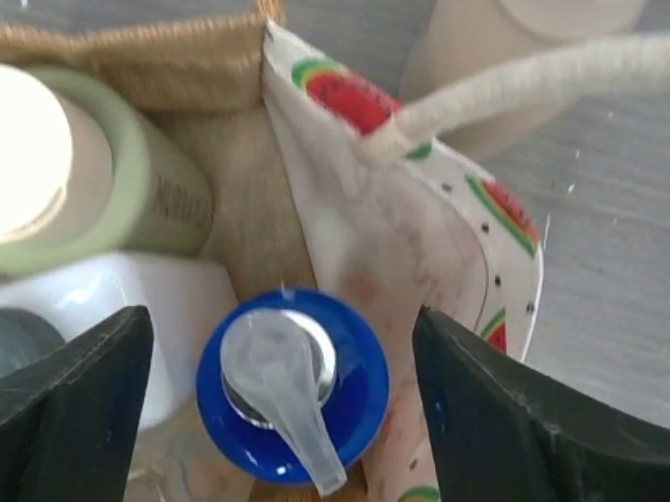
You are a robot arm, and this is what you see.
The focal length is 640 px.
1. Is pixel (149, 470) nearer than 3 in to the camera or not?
no
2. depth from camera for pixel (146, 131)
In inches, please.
Roughly 8 in.
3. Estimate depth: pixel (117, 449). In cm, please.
Roughly 12 cm from the viewpoint.
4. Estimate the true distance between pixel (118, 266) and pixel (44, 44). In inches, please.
Somewhere around 3 in.
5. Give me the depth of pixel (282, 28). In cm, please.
17 cm, roughly.
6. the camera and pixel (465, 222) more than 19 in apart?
no
